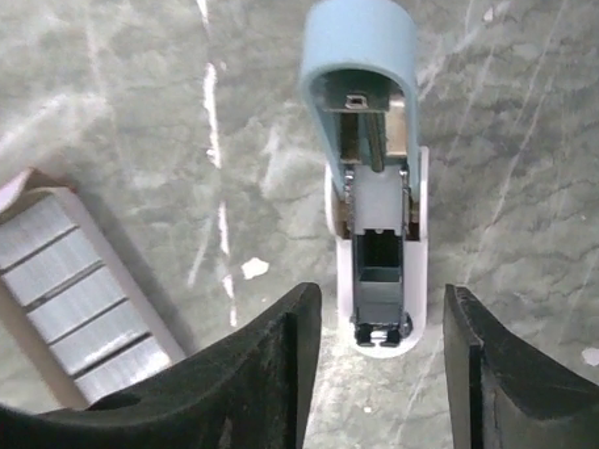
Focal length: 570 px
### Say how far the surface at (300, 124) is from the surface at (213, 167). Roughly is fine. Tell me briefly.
About 31 millimeters, straight-line.

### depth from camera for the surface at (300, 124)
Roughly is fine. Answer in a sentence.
I'd say 176 millimeters.

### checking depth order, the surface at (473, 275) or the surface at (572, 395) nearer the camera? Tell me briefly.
The surface at (572, 395), by the look of it.

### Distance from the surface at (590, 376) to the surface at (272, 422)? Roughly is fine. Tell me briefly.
Around 117 millimeters, point to point.

